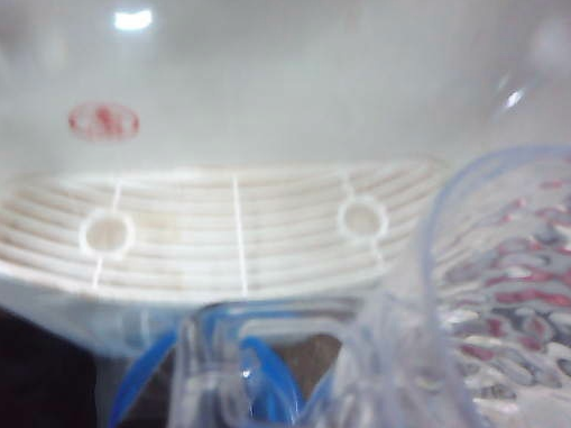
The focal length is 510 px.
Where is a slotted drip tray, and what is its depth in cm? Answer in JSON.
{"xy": [230, 228], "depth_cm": 23.7}
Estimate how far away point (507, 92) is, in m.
0.194
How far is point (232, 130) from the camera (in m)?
0.211
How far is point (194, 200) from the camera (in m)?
0.240
